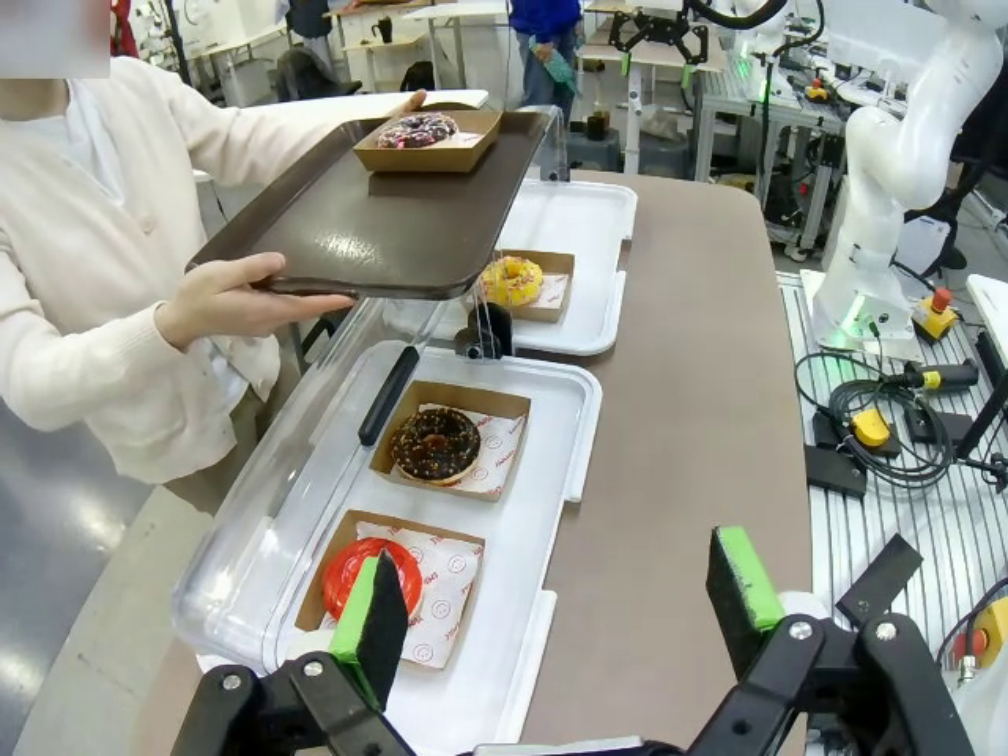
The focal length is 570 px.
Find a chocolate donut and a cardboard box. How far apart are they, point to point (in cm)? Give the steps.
Chocolate donut: at (435, 448), depth ≈ 58.6 cm
Cardboard box: at (438, 158), depth ≈ 53.8 cm
Difference across the image ≈ 29.2 cm
Depth difference = 58.6 - 53.8 = 4.8 cm
Total distance = sqrt(difference across the image^2 + depth difference^2) = sqrt(29.2^2 + 4.8^2) = 29.6 cm
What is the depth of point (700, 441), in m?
0.61
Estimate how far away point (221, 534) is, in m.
0.37
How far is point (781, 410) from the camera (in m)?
0.63
